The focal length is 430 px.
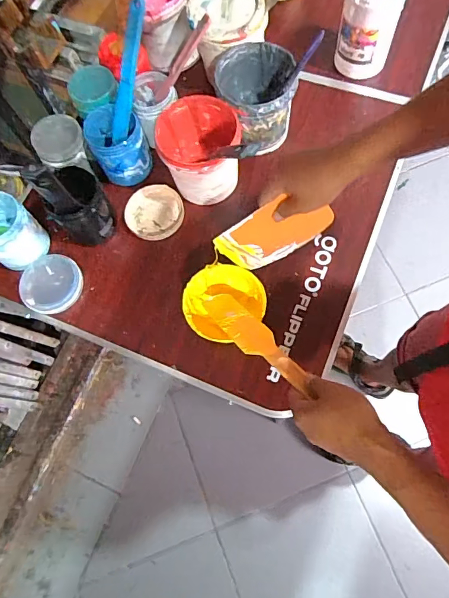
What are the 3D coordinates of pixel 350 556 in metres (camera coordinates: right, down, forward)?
(0.349, 0.713, 1.182)

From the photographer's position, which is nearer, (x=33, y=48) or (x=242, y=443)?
(x=33, y=48)

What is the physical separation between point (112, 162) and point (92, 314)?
0.246 m

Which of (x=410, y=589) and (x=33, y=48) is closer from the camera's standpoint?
(x=33, y=48)

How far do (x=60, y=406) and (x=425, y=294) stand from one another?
3.738ft

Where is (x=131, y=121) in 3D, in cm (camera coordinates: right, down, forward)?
(-15.0, -28.8, 68.5)

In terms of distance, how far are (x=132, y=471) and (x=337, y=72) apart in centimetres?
113.6

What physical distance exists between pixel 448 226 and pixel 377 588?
108.5 centimetres

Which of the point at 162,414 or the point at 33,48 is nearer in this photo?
the point at 33,48

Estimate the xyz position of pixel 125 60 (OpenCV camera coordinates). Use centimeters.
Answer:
(-14.8, -35.7, 63.2)

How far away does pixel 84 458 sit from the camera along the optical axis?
4.136 ft

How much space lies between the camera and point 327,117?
76.5 cm

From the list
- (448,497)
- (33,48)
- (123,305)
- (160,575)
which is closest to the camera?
(448,497)

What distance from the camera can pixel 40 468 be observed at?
115.2 cm

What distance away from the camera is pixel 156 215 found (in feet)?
2.375

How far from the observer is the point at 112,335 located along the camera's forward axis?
0.653 metres

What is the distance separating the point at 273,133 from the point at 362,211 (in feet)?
0.650

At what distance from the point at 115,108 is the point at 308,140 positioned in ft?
1.111

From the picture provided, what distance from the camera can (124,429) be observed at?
127.9 cm

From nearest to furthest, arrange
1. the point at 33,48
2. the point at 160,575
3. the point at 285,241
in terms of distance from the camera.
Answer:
the point at 285,241, the point at 33,48, the point at 160,575

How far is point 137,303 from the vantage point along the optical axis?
67.8 cm

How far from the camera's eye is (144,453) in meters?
1.252

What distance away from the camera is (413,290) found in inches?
52.38
